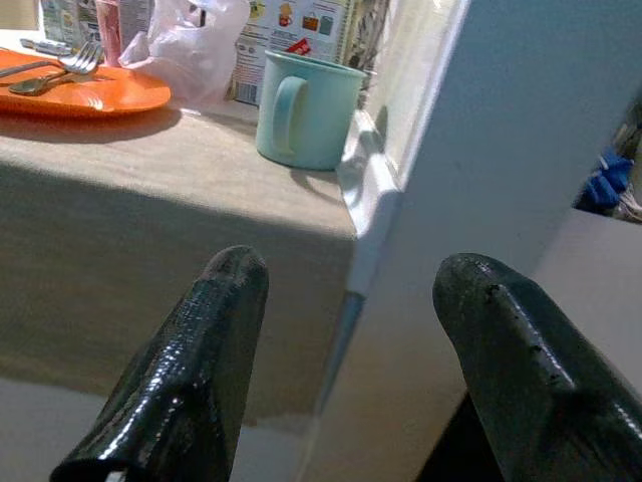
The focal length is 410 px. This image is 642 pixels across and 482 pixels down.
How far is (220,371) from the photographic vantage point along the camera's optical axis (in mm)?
62

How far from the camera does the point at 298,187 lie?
0.291 metres

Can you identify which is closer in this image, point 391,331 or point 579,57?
point 579,57

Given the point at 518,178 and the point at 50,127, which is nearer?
the point at 518,178

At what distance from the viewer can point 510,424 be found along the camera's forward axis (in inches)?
2.77

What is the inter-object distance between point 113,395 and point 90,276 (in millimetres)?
228

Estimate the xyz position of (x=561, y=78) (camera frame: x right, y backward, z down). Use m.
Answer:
(0.111, -0.186, -0.071)

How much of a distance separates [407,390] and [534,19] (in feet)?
0.758

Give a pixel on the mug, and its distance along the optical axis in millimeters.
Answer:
(300, 109), 302 millimeters

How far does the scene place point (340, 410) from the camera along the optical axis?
29.9 cm

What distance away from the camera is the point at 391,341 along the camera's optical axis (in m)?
0.265

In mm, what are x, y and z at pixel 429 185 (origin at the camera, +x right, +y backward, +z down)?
(57, -211, -26)

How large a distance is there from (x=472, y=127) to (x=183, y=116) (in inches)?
11.64

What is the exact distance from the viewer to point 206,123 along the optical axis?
0.394 m

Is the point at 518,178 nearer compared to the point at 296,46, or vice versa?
the point at 518,178

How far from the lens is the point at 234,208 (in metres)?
0.235

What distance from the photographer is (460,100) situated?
0.628 ft

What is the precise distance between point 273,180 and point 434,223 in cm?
12.4
